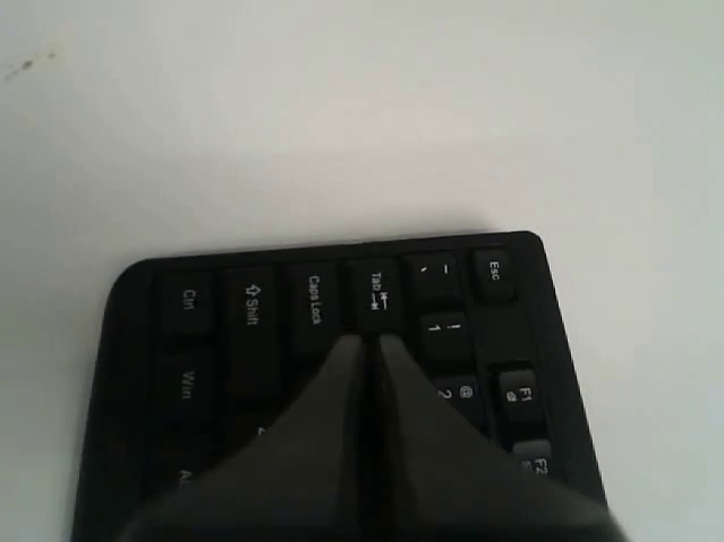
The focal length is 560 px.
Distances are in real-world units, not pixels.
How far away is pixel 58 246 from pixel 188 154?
0.173 feet

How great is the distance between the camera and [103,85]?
0.682ft

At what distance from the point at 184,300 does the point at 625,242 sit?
154mm

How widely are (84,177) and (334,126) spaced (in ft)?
0.297

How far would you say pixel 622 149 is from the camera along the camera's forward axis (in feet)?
0.718

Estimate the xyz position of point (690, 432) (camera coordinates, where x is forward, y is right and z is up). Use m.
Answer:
(0.183, 0.105, -0.052)

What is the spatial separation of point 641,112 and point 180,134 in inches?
7.16

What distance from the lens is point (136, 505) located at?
148mm

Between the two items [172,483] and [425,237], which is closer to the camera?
[172,483]

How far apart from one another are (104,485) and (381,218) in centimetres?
11.6

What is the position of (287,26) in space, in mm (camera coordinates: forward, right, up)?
(226, -31, 100)

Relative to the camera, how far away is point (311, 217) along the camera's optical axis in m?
0.196

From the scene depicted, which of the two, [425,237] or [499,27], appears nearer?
[425,237]

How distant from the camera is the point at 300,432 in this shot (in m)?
0.077

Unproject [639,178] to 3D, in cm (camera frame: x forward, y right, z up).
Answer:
(21.5, 10.7, 3.6)

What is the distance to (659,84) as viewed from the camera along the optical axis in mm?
232

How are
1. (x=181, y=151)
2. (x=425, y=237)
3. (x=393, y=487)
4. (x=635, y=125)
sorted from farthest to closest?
(x=635, y=125) → (x=181, y=151) → (x=425, y=237) → (x=393, y=487)

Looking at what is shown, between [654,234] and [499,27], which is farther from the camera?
[499,27]

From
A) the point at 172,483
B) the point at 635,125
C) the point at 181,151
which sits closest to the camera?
the point at 172,483

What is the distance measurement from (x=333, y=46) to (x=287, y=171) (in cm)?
6.1

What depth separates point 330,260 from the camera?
0.174m

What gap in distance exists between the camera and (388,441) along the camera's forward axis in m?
0.078

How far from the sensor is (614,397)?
0.602ft
